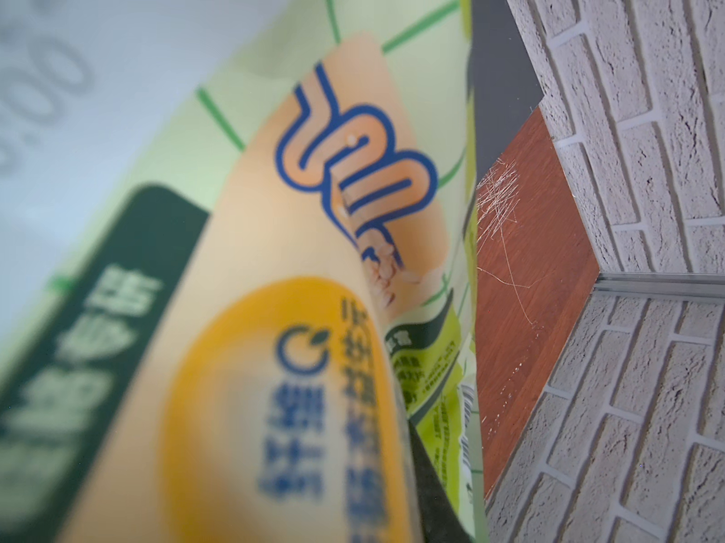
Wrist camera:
> Tell me how far it is between the spot at pixel (581, 160) and the spot at pixel (559, 525).
(A) 120.6 centimetres (B) 77.8 centimetres (C) 50.2 centimetres (D) 32.4 centimetres
C
> Farther one, the spot at pixel (716, 96) or the spot at pixel (620, 108)?
(A) the spot at pixel (620, 108) (B) the spot at pixel (716, 96)
A
> please estimate depth for the spot at pixel (559, 525)
(A) 38.2 centimetres (B) 64.7 centimetres
A
> Roughly how far is the spot at pixel (620, 108) from the spot at pixel (538, 308) in the actual scene?
(A) 50.0 centimetres (B) 146.3 centimetres (C) 85.5 centimetres (D) 29.2 centimetres
D
> the spot at pixel (499, 311) vs the spot at pixel (568, 258), which is further away
(A) the spot at pixel (499, 311) (B) the spot at pixel (568, 258)
B
> quick q: the spot at pixel (581, 160) under 100 centimetres from the cam?
(A) Yes (B) No
A
> I'd like the distance from the camera to the spot at pixel (538, 308).
(A) 47.5 centimetres (B) 94.3 centimetres
A
